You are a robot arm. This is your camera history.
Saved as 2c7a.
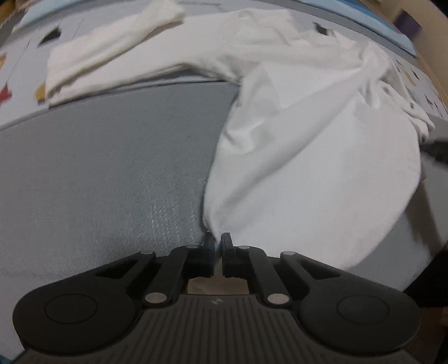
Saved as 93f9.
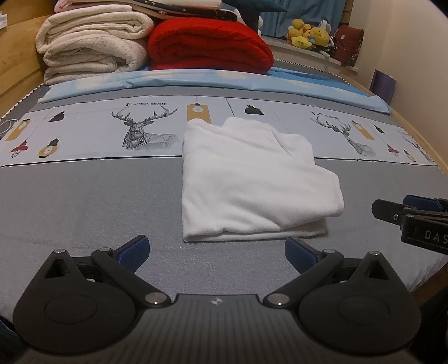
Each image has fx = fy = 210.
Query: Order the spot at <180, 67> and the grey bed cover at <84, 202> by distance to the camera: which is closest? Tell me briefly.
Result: It looks like the grey bed cover at <84, 202> is nearer.
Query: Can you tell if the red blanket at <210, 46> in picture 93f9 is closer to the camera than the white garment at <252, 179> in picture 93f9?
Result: Nope
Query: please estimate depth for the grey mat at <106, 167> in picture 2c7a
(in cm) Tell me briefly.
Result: Somewhere near 16.6 centimetres.
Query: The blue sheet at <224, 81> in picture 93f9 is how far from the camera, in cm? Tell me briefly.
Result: Maybe 72.3 centimetres.
